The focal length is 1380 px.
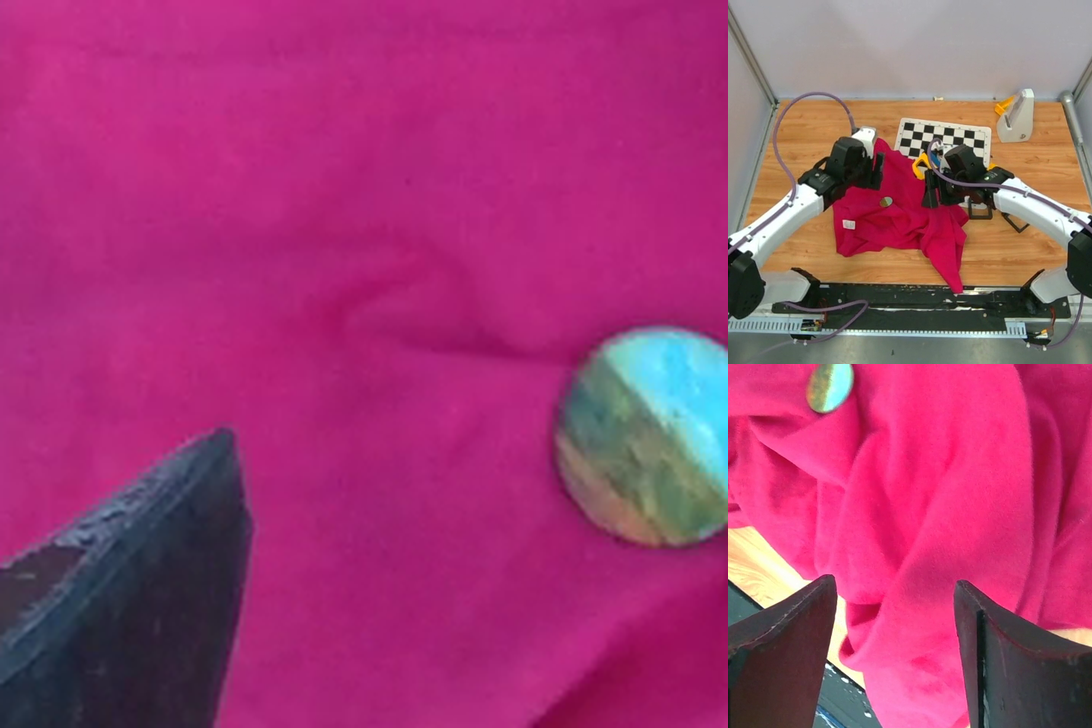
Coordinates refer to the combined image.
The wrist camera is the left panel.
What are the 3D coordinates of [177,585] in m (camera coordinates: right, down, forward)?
(-0.015, 0.019, 0.122)

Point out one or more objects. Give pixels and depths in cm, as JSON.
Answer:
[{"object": "brooch", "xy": [666, 435], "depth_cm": 27.1}]

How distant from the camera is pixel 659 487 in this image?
10.65 inches

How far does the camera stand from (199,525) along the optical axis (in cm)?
13.0

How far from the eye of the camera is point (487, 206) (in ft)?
0.93

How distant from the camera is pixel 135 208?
0.29 m

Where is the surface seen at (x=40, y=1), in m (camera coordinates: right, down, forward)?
(-0.065, -0.075, 0.290)

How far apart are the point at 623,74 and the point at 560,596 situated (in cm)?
10.7

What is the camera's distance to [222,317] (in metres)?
0.29

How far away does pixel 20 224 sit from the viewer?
28.8 cm

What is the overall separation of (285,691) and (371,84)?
0.401 feet

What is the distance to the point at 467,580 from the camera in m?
0.27

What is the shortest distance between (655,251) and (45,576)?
0.20 metres

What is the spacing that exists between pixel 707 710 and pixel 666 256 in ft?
0.30

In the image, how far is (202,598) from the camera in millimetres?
133
